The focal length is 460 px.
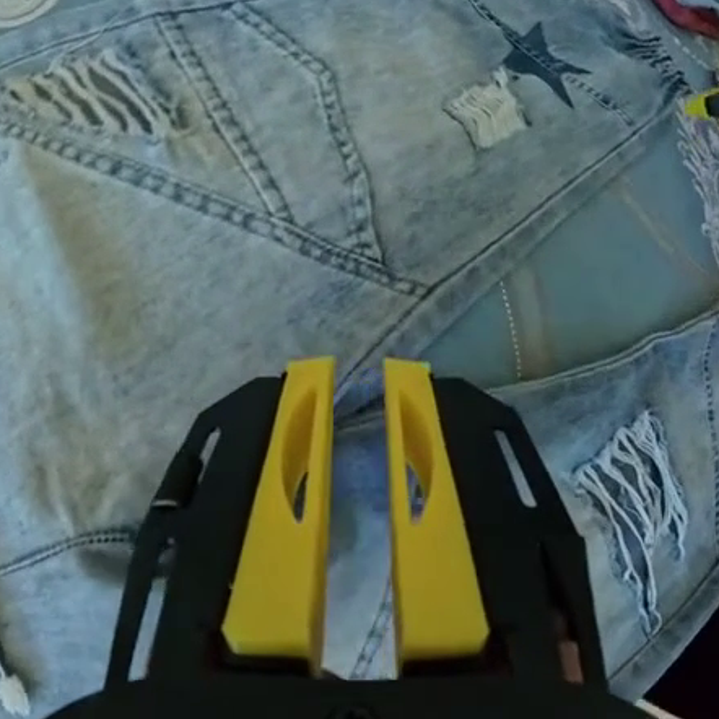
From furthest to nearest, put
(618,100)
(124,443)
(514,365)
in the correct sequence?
1. (618,100)
2. (514,365)
3. (124,443)

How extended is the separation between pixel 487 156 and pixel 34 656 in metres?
0.41

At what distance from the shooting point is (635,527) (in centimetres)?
30.1

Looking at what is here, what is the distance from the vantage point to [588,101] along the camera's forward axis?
14.88 inches

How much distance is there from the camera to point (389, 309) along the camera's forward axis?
10.12 inches

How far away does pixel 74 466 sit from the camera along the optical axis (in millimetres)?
177

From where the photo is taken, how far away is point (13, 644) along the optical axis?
151mm

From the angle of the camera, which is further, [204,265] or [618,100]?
[618,100]

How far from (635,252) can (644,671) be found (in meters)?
0.36

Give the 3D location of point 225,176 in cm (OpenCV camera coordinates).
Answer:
(-7.2, -10.0, 23.2)

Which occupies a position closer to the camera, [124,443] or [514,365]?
[124,443]

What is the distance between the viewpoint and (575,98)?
14.59 inches

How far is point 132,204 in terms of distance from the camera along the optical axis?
0.21 metres

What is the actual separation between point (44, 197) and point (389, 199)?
194mm

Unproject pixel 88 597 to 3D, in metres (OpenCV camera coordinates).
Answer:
(-0.119, 0.104, 0.163)

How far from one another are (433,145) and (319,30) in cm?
11.9

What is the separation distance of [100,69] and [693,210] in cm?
57.8

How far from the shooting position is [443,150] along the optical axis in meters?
0.30

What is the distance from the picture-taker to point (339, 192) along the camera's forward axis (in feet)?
0.85

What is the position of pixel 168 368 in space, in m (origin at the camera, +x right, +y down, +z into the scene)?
(-0.089, 0.003, 0.202)

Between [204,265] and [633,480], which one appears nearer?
[204,265]

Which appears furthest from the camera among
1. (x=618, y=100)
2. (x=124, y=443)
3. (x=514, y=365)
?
(x=618, y=100)

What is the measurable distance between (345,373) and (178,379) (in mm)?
84
